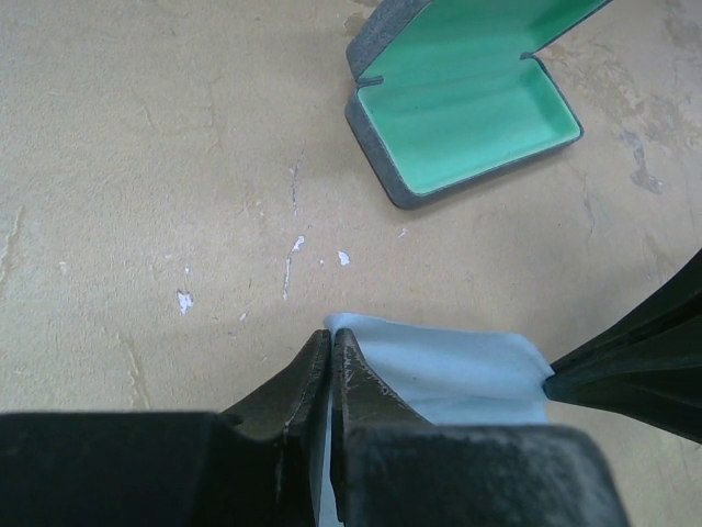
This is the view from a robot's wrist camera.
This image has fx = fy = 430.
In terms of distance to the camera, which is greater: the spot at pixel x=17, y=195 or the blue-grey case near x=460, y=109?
The more distant is the blue-grey case near x=460, y=109.

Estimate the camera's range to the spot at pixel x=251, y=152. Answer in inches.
Roughly 7.7 in from the viewpoint.

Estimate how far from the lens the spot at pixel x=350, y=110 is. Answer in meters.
Approximately 0.219 m.

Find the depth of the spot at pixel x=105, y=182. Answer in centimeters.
16.6 cm from the camera.

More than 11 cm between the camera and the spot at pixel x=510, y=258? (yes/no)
yes

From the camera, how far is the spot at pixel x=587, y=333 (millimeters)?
Looks like 246 mm.

